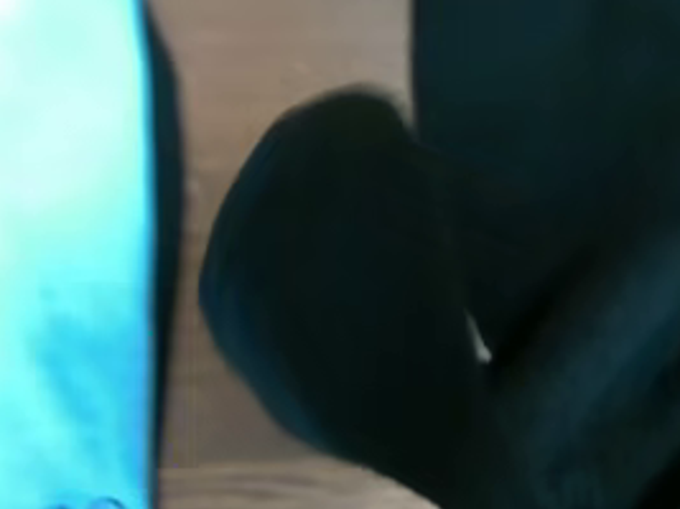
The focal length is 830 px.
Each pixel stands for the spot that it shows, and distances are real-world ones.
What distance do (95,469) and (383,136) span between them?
0.581 feet

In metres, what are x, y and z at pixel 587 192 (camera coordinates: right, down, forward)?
(0.100, -0.026, 0.324)

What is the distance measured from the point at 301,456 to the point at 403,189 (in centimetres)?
12.3

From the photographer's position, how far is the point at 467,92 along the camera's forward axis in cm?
33.7

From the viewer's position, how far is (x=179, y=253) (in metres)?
0.364

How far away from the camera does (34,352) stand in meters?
0.355

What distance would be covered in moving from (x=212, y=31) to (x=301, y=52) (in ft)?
0.118

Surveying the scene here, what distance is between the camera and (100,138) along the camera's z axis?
34.5 centimetres

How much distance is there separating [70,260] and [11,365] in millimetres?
46

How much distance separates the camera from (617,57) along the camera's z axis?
0.324 metres

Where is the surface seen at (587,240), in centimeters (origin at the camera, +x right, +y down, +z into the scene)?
(9.8, -0.6, 31.8)

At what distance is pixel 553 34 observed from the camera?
0.328 meters

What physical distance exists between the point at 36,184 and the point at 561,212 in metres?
0.204

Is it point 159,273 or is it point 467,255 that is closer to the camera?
point 467,255

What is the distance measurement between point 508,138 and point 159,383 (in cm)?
17.7

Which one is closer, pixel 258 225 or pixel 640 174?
pixel 640 174

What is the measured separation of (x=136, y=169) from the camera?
0.350 meters

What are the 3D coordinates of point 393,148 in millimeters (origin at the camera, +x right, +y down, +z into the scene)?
(23, -43, 343)

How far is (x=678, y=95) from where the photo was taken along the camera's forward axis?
0.321 metres

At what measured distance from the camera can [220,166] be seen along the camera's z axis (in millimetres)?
360
